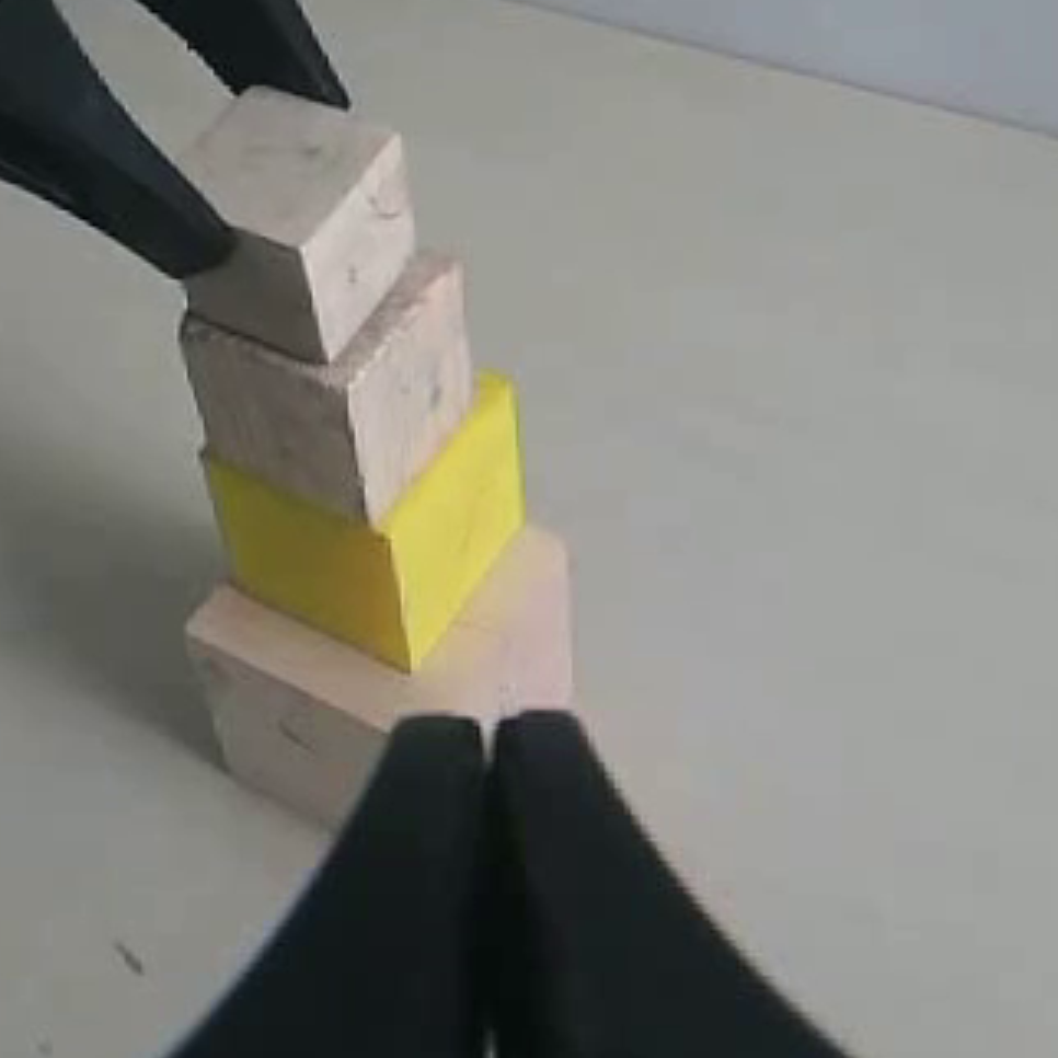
1. Tell me which of the small wood cube seen at (310, 182) and the yellow cube seen at (389, 586) sits nearer to the lens.
small wood cube
2. Is the small wood cube seen at (310, 182)'s width under 10 cm? (yes/no)
Yes.
3. Report the point-to-point distance between the yellow cube seen at (389, 586) and the small wood cube seen at (310, 182). Measure in cm. No need to be exact.
11
